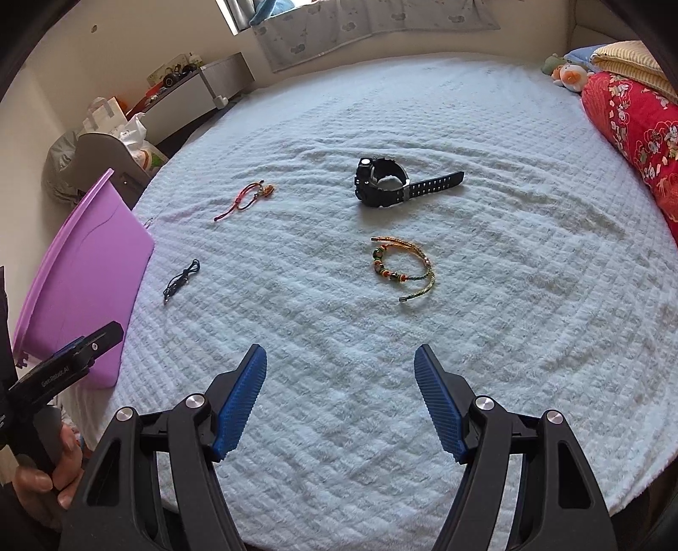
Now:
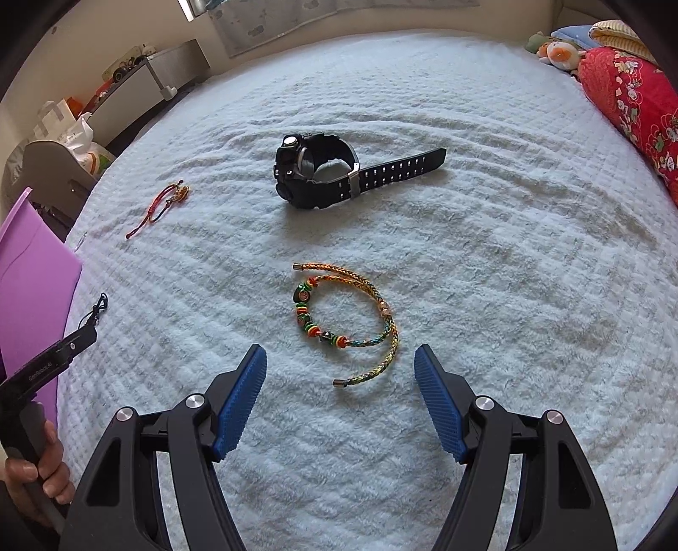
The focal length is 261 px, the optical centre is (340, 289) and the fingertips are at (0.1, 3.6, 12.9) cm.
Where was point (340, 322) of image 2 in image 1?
[401, 269]
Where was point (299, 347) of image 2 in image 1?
[376, 283]
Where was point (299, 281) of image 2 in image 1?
[375, 247]
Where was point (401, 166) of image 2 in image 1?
[435, 183]
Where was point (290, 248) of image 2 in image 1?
[366, 229]
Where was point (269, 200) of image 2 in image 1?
[346, 199]
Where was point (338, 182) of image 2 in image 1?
[397, 191]
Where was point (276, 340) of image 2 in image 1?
[360, 280]
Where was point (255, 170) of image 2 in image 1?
[331, 178]
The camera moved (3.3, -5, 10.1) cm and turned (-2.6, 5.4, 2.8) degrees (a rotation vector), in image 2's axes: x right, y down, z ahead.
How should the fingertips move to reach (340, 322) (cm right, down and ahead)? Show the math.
In image 1: (401, 269)
Lens distortion: small
With the camera's turn undone = (401, 269) rotated by (2.6, -5.4, -2.8) degrees = (374, 255)
Parallax in y = 255 - 322 = -67 px
Pixels from centre = 255 - 289 = -34 px
Depth = (focal length × move down - pixels from centre × move ahead) / parallax = (261 × (-5) - (-34) × 10.1) / (-67) = (-1305 - (-343.4)) / (-67) = -961.6 / (-67) = 14.4 cm
Right of the camera = (x - centre x) × depth / focal length = (340 - 340) × 14.4 / 261 = 0.0 cm
Down from the camera = (y - centre y) × depth / focal length = (322 - 289) × 14.4 / 261 = 1.8 cm
From the fingertips = (right, down, depth) - fingertips = (0.0, 1.8, 14.4) - (0.1, 3.6, 12.9) = (-0.1, -1.8, 1.5) cm
Between the fingers? no
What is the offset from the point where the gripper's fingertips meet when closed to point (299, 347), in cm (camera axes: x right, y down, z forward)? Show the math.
In image 1: (376, 283)
Lens distortion: small
With the camera's turn undone = (376, 283) rotated by (2.6, -5.4, -2.8) degrees = (351, 270)
Parallax in y = 270 - 347 = -77 px
Pixels from centre = 270 - 289 = -19 px
Depth = (focal length × move down - pixels from centre × move ahead) / parallax = (261 × (-5) - (-19) × 10.1) / (-77) = (-1305 - (-191.9)) / (-77) = -1113.1 / (-77) = 14.5 cm
Right of the camera = (x - centre x) × depth / focal length = (299 - 340) × 14.5 / 261 = -2.3 cm
Down from the camera = (y - centre y) × depth / focal length = (347 - 289) × 14.5 / 261 = 3.2 cm
From the fingertips = (right, down, depth) - fingertips = (-2.3, 3.2, 14.5) - (0.1, 3.6, 12.9) = (-2.4, -0.4, 1.6) cm
Between the fingers? no
